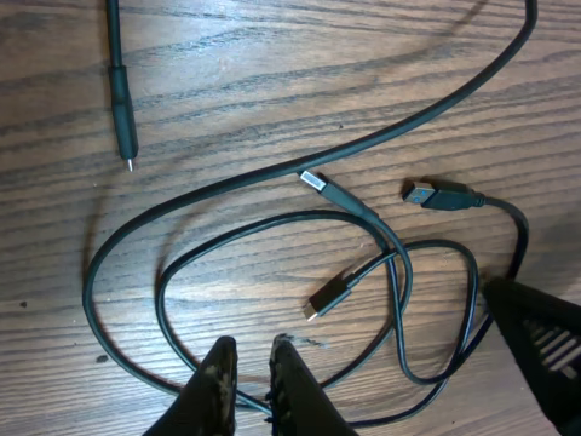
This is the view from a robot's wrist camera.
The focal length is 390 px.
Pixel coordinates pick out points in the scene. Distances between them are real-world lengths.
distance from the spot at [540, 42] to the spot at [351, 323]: 18.2 cm
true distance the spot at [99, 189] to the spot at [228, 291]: 8.3 cm
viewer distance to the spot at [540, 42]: 21.0 cm
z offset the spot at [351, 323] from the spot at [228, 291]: 4.1 cm
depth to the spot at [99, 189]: 16.2 cm
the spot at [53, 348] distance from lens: 18.4 cm
